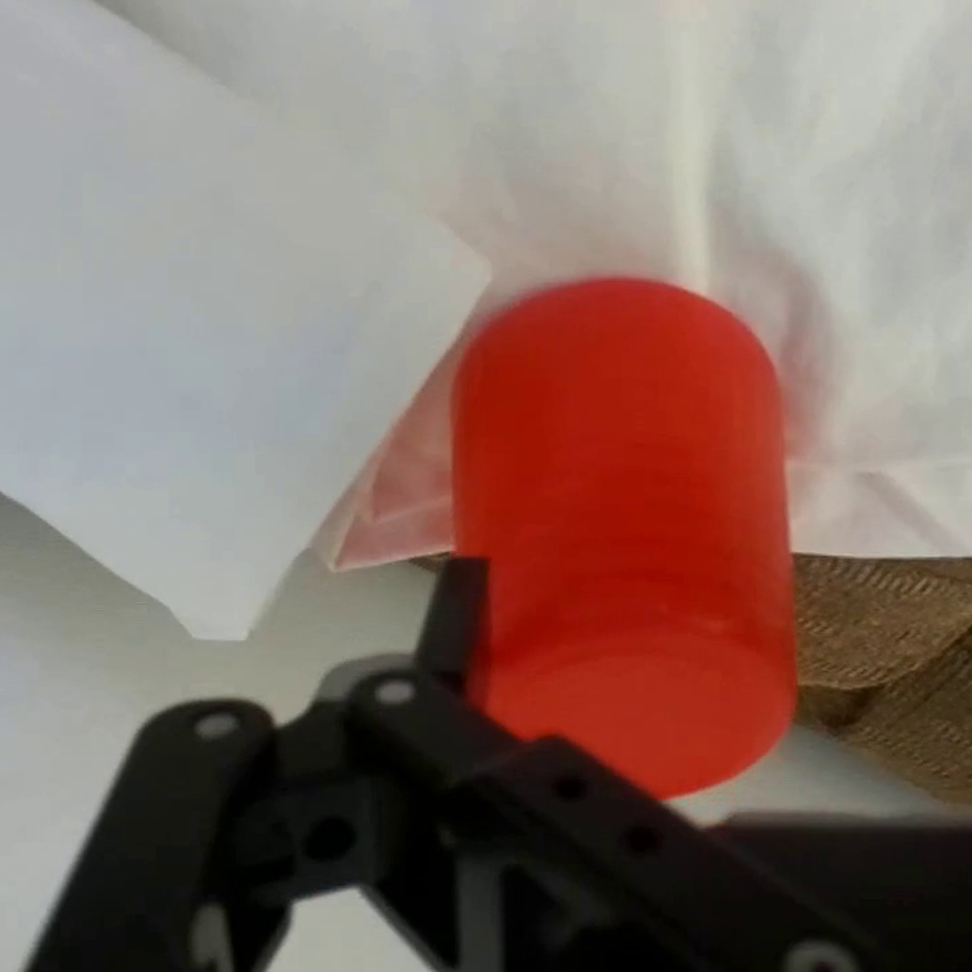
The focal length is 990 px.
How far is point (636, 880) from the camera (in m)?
0.079
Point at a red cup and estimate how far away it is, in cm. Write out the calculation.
Location: (620, 429)
Opposite edges: (456, 547), (788, 529)
Apparent span = √((788 − 456)² + (547 − 529)²) = 332 px
True span ≈ 6.2 cm
Distance = focal length × true span / apparent span = 990 × 6.2 / 332 = 18.5 cm
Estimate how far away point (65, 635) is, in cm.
30.2
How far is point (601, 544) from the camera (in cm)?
16.6
